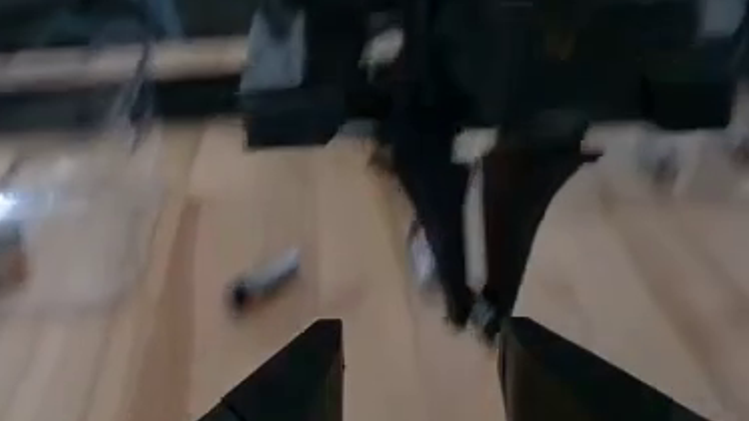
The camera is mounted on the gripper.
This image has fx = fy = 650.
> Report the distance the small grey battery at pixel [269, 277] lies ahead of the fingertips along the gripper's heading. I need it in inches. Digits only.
9.5
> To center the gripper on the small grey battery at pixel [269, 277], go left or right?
left
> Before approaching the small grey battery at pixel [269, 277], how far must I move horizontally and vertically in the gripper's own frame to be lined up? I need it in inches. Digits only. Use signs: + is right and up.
-2.4, -3.7
